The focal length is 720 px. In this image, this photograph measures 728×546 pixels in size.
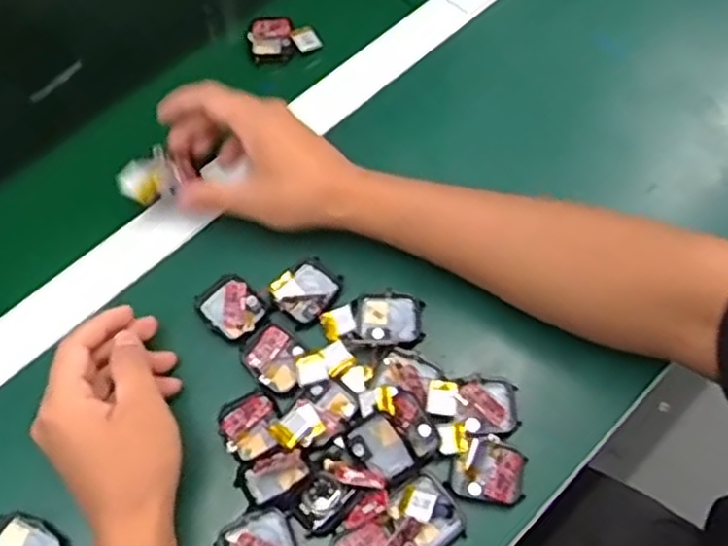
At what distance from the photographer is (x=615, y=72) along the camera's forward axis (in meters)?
0.617

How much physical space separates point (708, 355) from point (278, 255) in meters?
0.278

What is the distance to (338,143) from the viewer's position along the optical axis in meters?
0.647

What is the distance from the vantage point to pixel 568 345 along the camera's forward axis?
47.5 centimetres

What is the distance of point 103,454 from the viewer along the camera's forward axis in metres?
0.383

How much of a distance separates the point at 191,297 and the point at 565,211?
0.826ft

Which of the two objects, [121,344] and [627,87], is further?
[627,87]

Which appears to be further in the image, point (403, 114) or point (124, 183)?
point (403, 114)

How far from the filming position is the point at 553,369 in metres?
0.476

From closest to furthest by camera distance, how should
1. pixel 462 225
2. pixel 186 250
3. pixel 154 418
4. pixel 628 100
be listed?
pixel 154 418 < pixel 462 225 < pixel 186 250 < pixel 628 100

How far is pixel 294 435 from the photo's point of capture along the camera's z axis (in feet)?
1.433

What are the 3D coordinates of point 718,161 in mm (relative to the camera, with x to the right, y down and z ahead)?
(264, -83, 540)

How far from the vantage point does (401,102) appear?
0.643m

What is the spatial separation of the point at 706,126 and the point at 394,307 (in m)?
0.285

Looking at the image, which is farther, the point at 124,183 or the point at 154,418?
the point at 124,183

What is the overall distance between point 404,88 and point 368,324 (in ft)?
0.835

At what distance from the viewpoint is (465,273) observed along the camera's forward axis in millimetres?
478

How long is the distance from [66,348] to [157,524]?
111 mm

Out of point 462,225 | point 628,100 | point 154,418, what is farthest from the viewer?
point 628,100

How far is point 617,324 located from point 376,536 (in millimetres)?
192

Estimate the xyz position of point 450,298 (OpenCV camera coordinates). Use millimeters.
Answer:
(59, 18, 492)

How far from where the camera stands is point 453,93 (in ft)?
2.120

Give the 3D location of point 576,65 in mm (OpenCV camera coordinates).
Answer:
(185, -180, 630)
